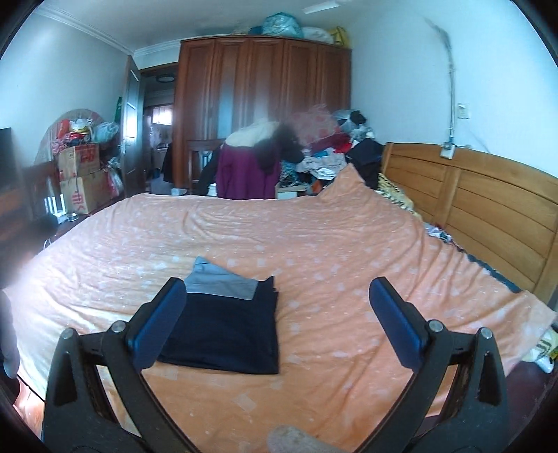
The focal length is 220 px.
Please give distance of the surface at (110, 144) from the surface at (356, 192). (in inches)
About 98.0 in
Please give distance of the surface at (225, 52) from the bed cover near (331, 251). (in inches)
About 91.4 in
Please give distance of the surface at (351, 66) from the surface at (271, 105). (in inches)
About 43.4 in
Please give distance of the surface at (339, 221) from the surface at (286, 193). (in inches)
About 29.6 in
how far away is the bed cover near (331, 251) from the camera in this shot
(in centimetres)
About 78.6 cm
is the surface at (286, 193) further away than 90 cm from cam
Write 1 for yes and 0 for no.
1
